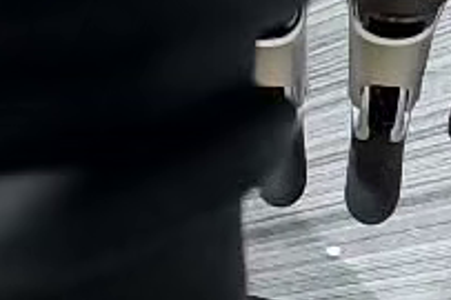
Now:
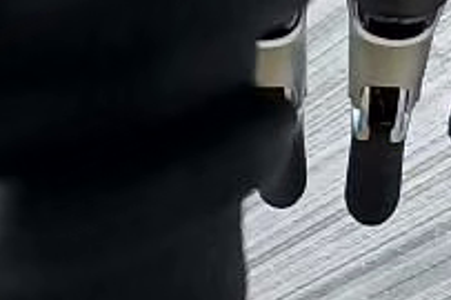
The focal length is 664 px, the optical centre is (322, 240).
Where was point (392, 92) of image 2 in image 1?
on the gripper
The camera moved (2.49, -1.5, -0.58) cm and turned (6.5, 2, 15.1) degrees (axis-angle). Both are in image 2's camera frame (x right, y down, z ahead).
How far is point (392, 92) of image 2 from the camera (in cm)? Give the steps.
Match in image 1: it moves with the camera, so can't triangulate
Depth by eye ≈ 14.9 cm
